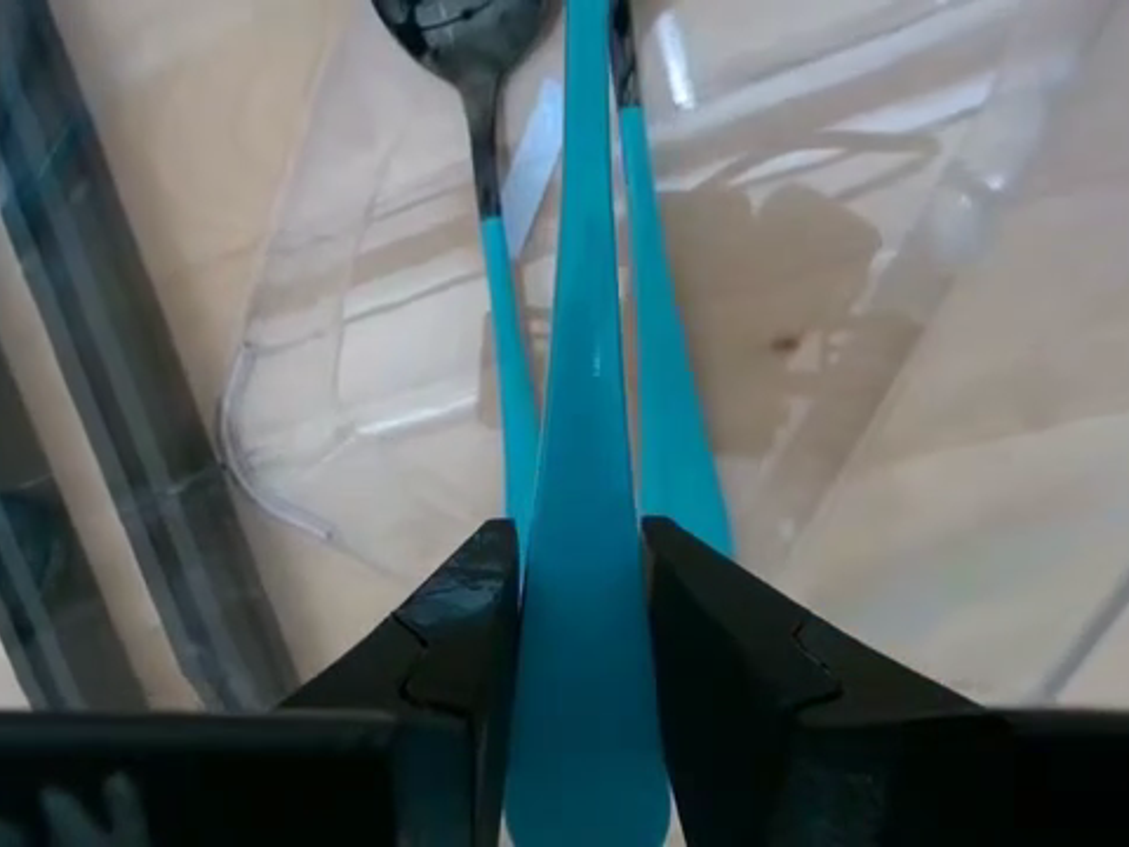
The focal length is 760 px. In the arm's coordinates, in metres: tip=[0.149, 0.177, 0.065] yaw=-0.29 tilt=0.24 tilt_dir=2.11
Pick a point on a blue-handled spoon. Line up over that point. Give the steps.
Blue-handled spoon: pixel (575, 448)
Where the gripper would land: (563, 563)
Offset right in the picture ≈ 0.003 m
Offset up in the picture ≈ 0.020 m
Picture right, in the arm's axes = (cos(yaw), sin(yaw)) = (cos(-0.29), sin(-0.29)) = (0.958, -0.286)
Picture up, in the arm's axes = (-sin(yaw), cos(yaw)) = (0.286, 0.958)
Move = offset right × picture right + offset up × picture up = 0.003 × (0.958, -0.286) + 0.020 × (0.286, 0.958) = (0.009, 0.018) m
Goal = tip + move = (0.149, 0.177) + (0.009, 0.018) = (0.158, 0.195) m
Distance to move = √(0.009² + 0.018²) = 0.02012 m
Lined up to begin with (within 0.02 m)? 0.02012 ≥ 0.02, so no
